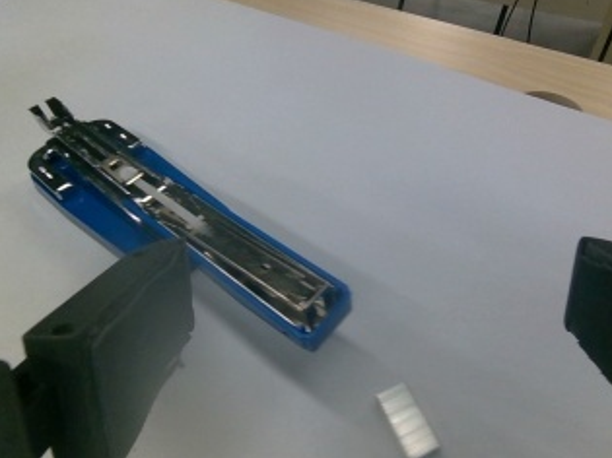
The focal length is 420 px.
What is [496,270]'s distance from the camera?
7.10 inches

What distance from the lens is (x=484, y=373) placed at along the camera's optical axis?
154mm

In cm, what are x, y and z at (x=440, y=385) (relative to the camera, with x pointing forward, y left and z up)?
(15.4, -5.0, -5.8)

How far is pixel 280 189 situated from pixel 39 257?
125mm

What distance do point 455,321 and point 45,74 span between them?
0.358 meters

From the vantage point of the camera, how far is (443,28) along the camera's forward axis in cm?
36.5

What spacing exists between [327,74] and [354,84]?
0.024m

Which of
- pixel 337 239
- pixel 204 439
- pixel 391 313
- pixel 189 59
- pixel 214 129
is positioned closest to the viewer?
pixel 204 439

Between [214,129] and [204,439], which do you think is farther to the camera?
[214,129]

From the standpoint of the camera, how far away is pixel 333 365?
0.541 ft

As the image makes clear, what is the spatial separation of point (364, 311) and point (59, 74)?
31.6cm

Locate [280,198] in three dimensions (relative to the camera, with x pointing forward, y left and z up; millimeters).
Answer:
(227, 13, 16)

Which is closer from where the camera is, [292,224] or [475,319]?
[475,319]

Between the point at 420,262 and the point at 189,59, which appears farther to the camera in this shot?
the point at 189,59

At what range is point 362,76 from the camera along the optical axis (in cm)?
29.1

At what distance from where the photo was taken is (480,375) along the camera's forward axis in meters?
0.154

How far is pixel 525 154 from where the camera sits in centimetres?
22.2

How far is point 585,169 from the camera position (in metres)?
0.210

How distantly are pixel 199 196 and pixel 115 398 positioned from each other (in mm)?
130

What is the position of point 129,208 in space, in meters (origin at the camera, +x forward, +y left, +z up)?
(0.202, 0.081, 0.009)

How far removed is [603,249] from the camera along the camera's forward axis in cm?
7.8

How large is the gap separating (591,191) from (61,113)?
284 millimetres

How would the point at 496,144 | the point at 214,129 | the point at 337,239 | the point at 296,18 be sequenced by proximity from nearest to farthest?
the point at 337,239 → the point at 496,144 → the point at 214,129 → the point at 296,18
